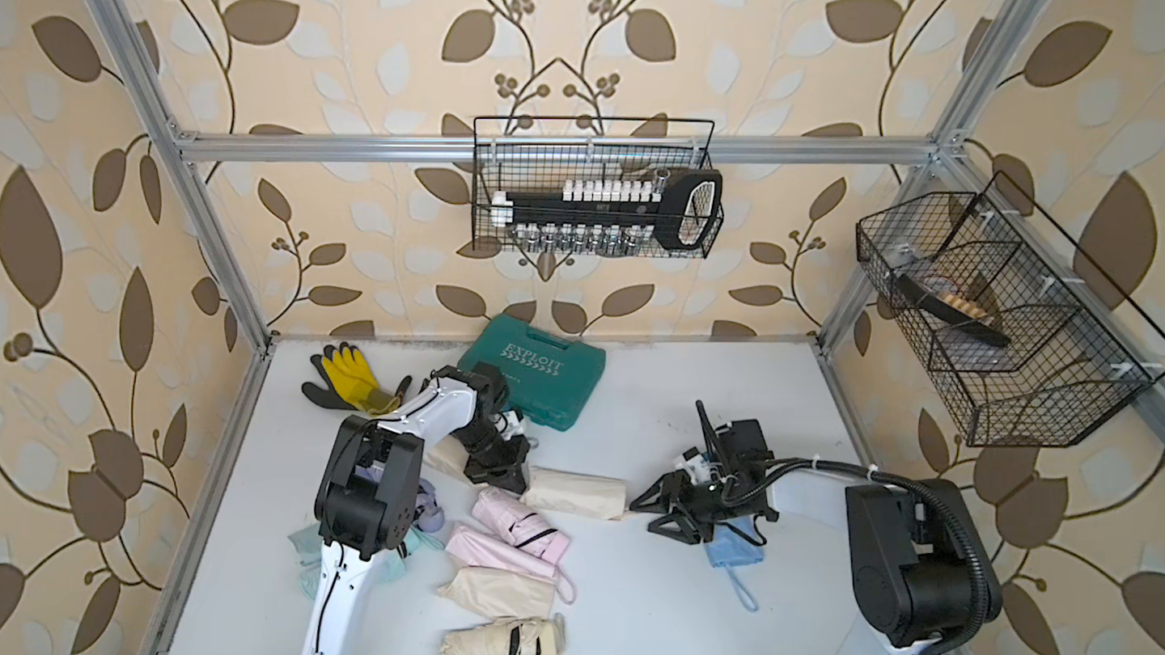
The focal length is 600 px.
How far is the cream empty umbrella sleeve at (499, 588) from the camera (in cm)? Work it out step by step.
Endpoints: (448, 577), (550, 599)
True size ~ 15.7 cm
Size in the image = sqrt((550 - 448)**2 + (599 - 577)**2) = 104 px
Depth = focal length * true size / size in the image = 600 * 15.7 / 104 = 90.6 cm
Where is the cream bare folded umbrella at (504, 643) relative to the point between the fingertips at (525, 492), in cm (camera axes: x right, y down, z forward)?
-3.4, 17.3, -20.2
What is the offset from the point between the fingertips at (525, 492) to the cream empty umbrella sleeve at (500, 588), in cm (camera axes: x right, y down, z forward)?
-4.1, 12.3, -12.6
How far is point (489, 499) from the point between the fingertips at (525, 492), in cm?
8.6
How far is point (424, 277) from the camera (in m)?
1.15
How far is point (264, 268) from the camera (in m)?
1.14
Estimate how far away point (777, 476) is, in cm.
68.5
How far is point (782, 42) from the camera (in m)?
0.83
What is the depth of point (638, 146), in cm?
91.5
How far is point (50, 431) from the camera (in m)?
0.71
